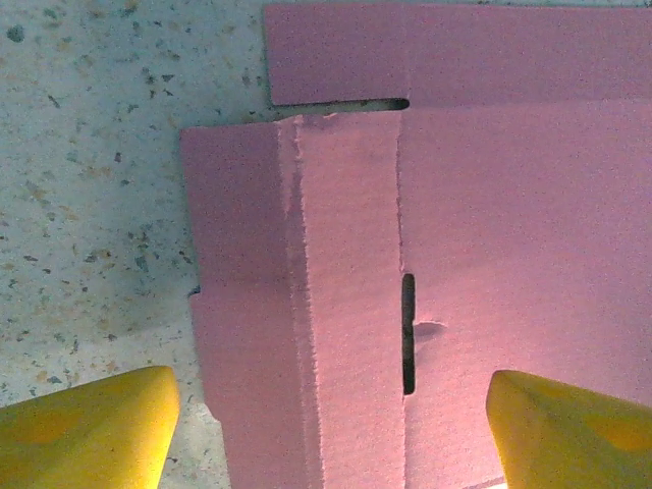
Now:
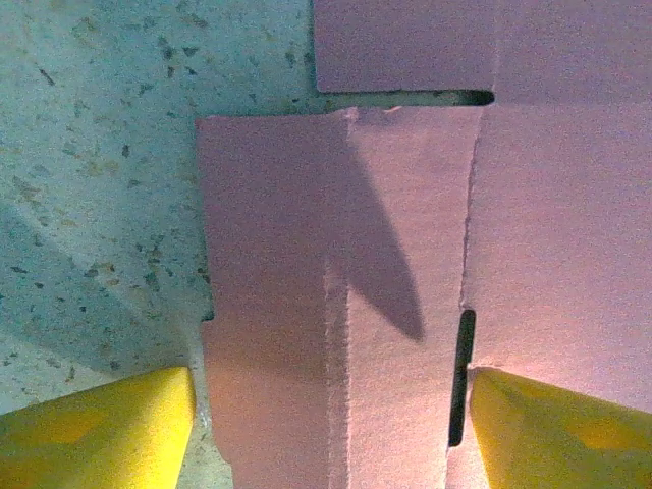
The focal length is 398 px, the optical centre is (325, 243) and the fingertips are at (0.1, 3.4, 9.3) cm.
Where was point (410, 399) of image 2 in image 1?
[366, 352]
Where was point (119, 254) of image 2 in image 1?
[114, 241]
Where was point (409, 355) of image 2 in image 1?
[361, 313]
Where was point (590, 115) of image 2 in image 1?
[486, 114]
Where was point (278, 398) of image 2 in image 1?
[256, 358]
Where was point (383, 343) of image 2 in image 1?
[339, 303]
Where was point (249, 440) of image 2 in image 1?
[234, 396]
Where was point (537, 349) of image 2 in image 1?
[470, 306]
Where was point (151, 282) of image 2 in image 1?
[141, 264]
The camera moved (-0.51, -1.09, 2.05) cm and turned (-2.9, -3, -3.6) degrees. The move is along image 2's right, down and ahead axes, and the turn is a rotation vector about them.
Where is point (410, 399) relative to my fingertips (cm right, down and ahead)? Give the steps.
Same point in image 1: (366, 352)
Lens distortion: small
With the camera's turn undone = (366, 352) rotated by (2.9, 3, 3.6) degrees = (380, 334)
Disparity in y = 334 - 399 = -65 px
Pixels from centre = 334 - 243 = 91 px
Depth = (focal length × move down - pixels from centre × move ahead) / disparity = (398 × (-1.09) - 91 × 2.05) / (-65) = (-433.82 - 186.55) / (-65) = -620.37 / (-65) = 9.5 cm
Right of the camera = (x - centre x) × depth / focal length = (410 - 325) × 9.5 / 398 = 2.0 cm
Down from the camera = (y - centre y) × depth / focal length = (399 - 243) × 9.5 / 398 = 3.7 cm
Offset = (right, down, depth) - fingertips = (2.0, 3.7, 9.5) - (0.1, 3.4, 9.3) = (1.9, 0.3, 0.2) cm
Between the fingers? yes
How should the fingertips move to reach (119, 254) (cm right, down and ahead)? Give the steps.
Same point in image 1: (114, 241)
Lens distortion: small
With the camera's turn undone = (114, 241) rotated by (2.9, 3, 3.6) degrees = (141, 209)
Disparity in y = 209 - 254 = -45 px
Pixels from centre = 209 - 243 = -34 px
Depth = (focal length × move down - pixels from centre × move ahead) / disparity = (398 × (-1.09) - (-34) × 2.05) / (-45) = (-433.82 - (-69.7)) / (-45) = -364.12 / (-45) = 8.1 cm
Right of the camera = (x - centre x) × depth / focal length = (119 - 325) × 8.1 / 398 = -4.2 cm
Down from the camera = (y - centre y) × depth / focal length = (254 - 243) × 8.1 / 398 = 0.2 cm
Offset = (right, down, depth) - fingertips = (-4.2, 0.2, 8.1) - (0.1, 3.4, 9.3) = (-4.3, -3.2, -1.2) cm
Between the fingers? no
